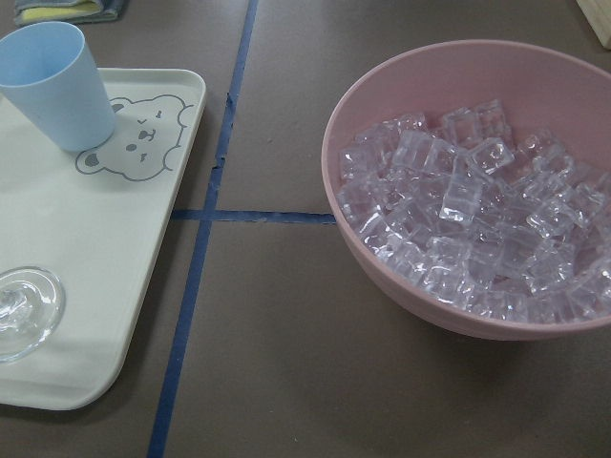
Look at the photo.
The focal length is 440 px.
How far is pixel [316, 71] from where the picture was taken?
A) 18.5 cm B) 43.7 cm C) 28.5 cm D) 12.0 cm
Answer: B
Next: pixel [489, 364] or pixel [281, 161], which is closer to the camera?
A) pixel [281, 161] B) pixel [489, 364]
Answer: B
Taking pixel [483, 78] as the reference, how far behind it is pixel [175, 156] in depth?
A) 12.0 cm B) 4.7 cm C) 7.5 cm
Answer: C
